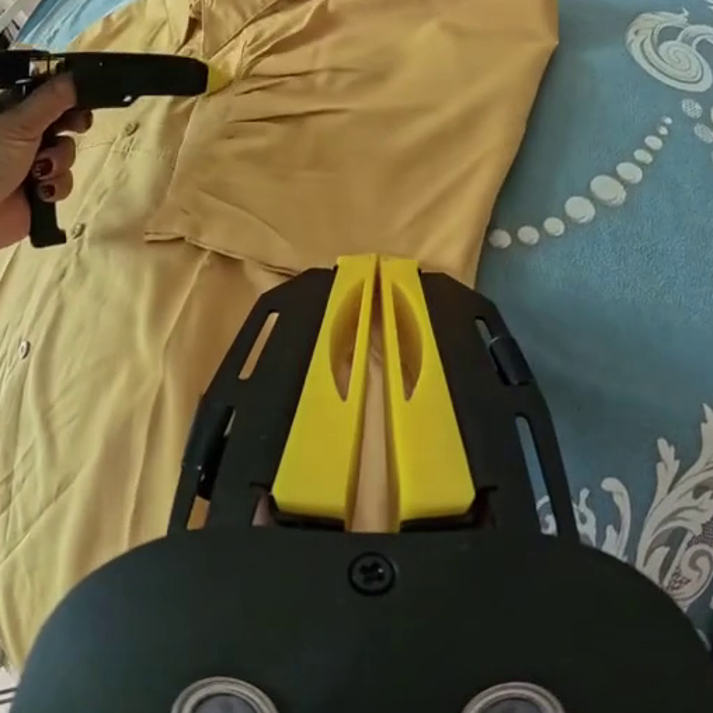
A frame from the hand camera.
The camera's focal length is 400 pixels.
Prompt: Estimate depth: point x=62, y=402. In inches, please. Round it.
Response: It's roughly 12 in from the lens.

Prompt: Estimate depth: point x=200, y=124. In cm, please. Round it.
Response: Maybe 29 cm.

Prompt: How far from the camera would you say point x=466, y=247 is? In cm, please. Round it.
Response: That's 22 cm.

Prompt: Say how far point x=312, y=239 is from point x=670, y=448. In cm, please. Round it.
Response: About 25 cm, straight-line.

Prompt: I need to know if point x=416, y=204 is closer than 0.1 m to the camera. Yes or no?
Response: No.

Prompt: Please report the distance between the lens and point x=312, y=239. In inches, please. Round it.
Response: I'd estimate 10 in.

